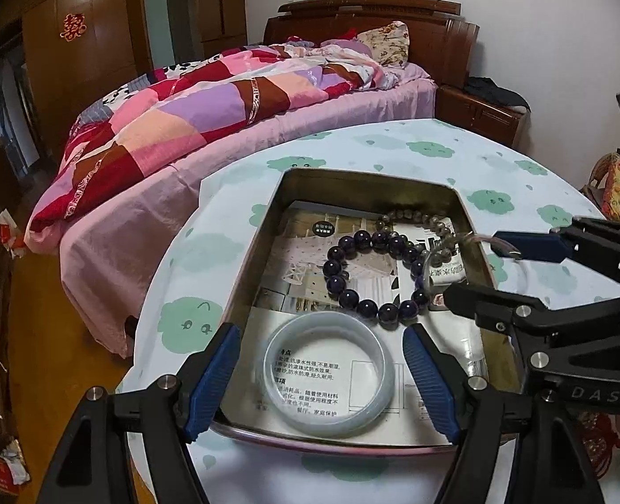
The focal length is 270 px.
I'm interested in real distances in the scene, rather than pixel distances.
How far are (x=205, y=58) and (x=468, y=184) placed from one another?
127.07 inches

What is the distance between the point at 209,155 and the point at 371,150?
0.524m

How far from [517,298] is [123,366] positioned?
3.383ft

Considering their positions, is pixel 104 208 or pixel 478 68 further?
pixel 478 68

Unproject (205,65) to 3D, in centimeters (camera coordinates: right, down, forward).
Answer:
(-44.5, -78.0, 88.8)

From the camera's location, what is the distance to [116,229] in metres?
0.561

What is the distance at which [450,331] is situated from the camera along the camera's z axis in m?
0.159

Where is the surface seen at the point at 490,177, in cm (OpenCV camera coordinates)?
(23.4, -9.8, 28.8)

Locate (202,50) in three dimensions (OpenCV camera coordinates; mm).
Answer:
(-1224, -2240, 2242)

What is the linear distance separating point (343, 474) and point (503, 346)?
0.108m

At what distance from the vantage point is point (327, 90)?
0.961 m

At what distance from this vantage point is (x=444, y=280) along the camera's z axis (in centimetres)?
18.7

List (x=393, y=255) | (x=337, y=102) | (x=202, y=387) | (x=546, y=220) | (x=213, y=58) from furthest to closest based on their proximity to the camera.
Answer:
(x=213, y=58) → (x=337, y=102) → (x=546, y=220) → (x=393, y=255) → (x=202, y=387)

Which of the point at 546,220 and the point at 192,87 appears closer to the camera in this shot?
the point at 546,220

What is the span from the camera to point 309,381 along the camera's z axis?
0.140 m

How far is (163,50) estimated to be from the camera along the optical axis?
8.056 feet

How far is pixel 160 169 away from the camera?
2.050ft

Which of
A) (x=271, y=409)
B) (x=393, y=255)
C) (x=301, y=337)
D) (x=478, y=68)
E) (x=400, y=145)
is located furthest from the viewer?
(x=478, y=68)

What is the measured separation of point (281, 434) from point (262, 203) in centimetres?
19.6

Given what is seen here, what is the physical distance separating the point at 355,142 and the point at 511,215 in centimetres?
21.7

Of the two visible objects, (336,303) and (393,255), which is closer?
(336,303)

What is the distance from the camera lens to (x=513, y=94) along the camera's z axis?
1.097m

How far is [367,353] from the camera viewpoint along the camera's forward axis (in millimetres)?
151
